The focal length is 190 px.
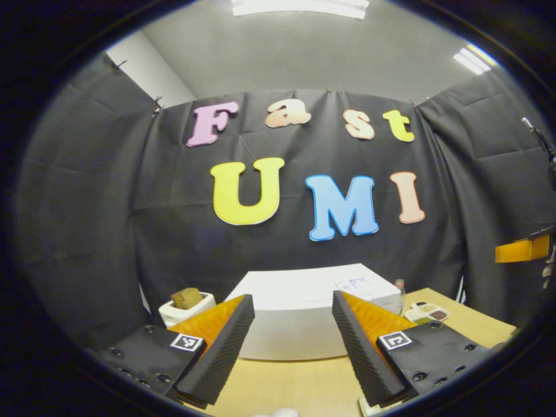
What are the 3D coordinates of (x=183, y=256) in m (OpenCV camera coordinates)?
(-0.438, 0.246, 0.752)

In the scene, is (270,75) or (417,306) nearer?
(417,306)

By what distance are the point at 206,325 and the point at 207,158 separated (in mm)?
930

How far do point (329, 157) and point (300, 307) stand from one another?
793mm

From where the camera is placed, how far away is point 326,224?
80.7 cm

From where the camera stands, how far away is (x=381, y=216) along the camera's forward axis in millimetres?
821

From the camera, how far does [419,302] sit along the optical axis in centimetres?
56.0

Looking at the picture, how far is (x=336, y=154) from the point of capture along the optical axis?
0.897 metres

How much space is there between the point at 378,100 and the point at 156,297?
2.030 m

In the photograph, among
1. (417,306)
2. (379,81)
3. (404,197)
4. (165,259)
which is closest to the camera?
(417,306)

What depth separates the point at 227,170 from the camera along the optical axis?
0.847m

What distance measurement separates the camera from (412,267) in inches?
29.52

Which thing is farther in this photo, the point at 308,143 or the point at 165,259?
the point at 308,143

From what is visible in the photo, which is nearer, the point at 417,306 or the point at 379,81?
the point at 417,306

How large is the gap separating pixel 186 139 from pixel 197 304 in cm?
95.0

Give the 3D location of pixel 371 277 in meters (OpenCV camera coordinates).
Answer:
(0.283, 0.241, 0.477)

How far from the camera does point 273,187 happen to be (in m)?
0.827

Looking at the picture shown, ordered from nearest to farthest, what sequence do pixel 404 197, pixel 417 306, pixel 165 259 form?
pixel 417 306, pixel 165 259, pixel 404 197

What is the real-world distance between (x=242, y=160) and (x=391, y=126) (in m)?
0.988

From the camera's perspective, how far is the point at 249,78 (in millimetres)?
1722

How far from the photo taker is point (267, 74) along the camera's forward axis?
1.647 meters

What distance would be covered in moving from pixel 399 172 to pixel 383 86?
5.254 feet

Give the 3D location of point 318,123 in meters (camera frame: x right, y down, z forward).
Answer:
(0.226, -0.555, 0.943)
